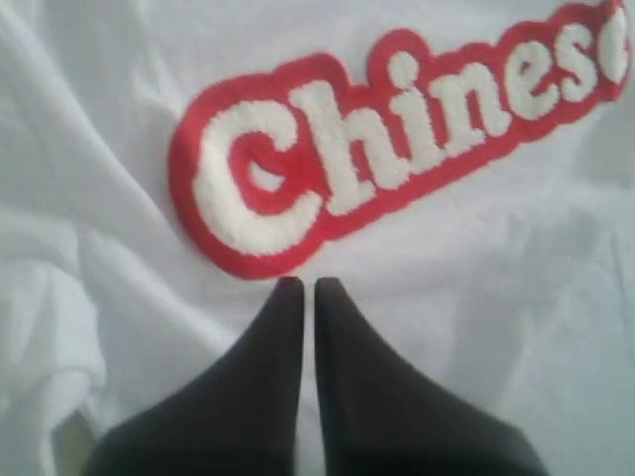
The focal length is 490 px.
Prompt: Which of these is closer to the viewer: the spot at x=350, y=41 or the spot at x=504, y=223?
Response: spot at x=350, y=41

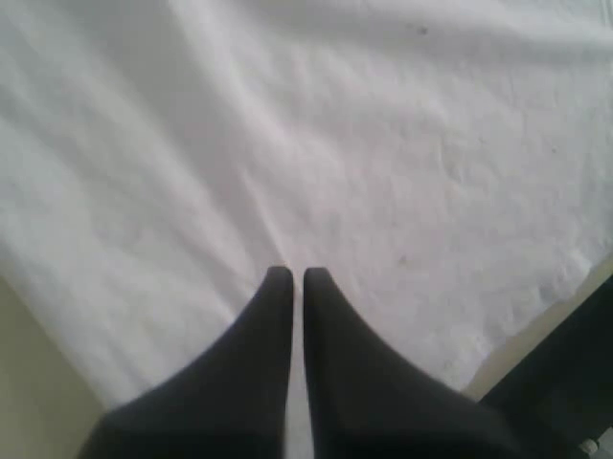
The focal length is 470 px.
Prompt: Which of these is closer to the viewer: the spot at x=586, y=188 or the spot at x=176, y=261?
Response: spot at x=176, y=261

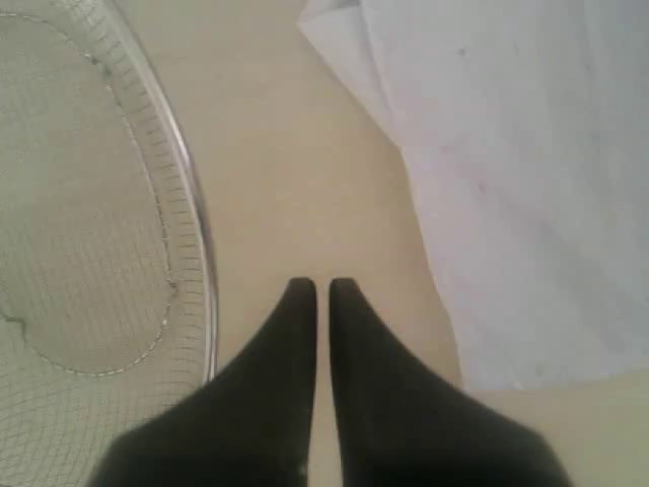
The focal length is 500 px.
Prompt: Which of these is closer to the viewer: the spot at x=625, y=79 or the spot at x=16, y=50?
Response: spot at x=625, y=79

